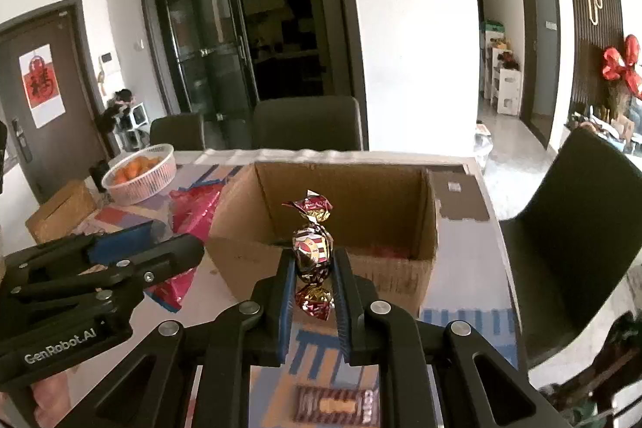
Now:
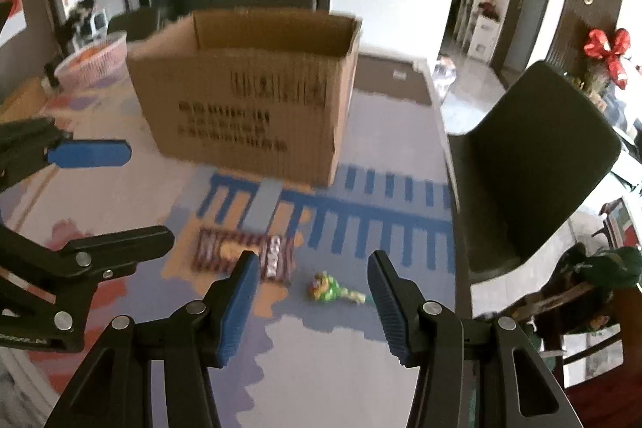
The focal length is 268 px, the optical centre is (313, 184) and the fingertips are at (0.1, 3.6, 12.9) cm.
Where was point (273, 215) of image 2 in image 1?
[362, 370]
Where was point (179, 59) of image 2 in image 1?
[266, 250]
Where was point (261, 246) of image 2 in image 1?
[356, 399]
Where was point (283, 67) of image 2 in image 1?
[378, 269]
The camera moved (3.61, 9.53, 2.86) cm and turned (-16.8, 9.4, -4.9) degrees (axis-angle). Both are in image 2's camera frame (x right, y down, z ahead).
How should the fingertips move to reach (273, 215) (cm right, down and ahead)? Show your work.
Same point in image 1: (362, 370)
Lens distortion: too large to triangulate
Estimated depth ~ 26.6 cm
Right of the camera = (x - centre x) * depth / focal length = (273 - 313) * 26.6 / 268 = -4.0 cm
Down from the camera = (y - centre y) * depth / focal length = (215 - 184) * 26.6 / 268 = 3.1 cm
Offset = (right, down, depth) - fingertips = (-4.0, 3.1, 26.6) - (0.1, 3.6, 12.9) = (-4.1, -0.5, 13.7) cm
Is that point where the fingertips would close? no
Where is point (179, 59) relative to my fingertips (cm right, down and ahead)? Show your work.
Same point in image 1: (266, 250)
Lens distortion: too large to triangulate
Estimated depth ~ 19.5 cm
Right of the camera ~ -11.7 cm
Down from the camera ~ -10.9 cm
Offset = (right, down, depth) - fingertips = (-11.7, -10.9, 19.5) - (0.1, 3.6, 12.9) = (-11.8, -14.5, 6.6) cm
Is that point where the fingertips would close? no
